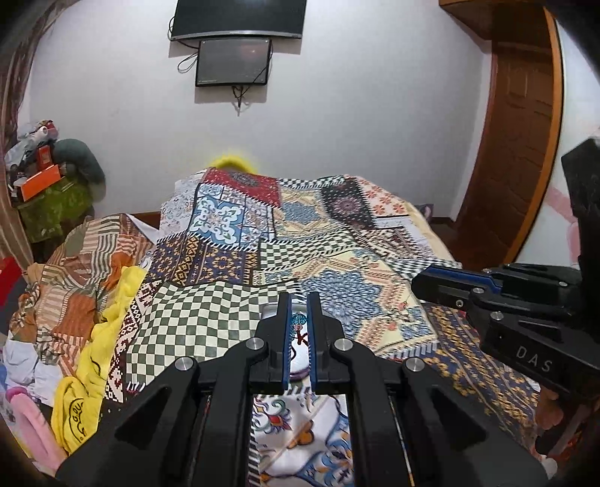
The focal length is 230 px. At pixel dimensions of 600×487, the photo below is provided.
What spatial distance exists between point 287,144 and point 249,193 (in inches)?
32.40

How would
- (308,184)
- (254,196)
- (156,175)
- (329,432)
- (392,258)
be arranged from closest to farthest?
(329,432) < (392,258) < (254,196) < (308,184) < (156,175)

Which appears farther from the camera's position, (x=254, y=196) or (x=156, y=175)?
(x=156, y=175)

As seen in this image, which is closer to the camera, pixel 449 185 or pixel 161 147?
pixel 161 147

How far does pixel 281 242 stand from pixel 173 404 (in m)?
0.50

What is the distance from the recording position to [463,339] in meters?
0.26

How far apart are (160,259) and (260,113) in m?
1.09

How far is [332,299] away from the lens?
337 mm

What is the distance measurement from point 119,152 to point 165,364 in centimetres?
145.4

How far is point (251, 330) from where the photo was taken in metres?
0.29

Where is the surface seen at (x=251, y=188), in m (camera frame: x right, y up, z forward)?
(-0.153, 0.162, 0.691)

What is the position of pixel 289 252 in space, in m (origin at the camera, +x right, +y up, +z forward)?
(-0.025, -0.024, 0.502)

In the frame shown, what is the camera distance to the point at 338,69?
3.637 ft

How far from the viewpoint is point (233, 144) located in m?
1.25

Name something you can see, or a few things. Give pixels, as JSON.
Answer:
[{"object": "yellow cloth", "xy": [109, 322]}, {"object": "red-brown cord", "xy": [301, 339]}, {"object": "wooden door", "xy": [521, 150]}, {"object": "white tray", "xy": [270, 311]}]

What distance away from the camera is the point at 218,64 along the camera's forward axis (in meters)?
0.90

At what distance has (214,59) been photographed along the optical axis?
876 mm

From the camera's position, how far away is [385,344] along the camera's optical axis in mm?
253
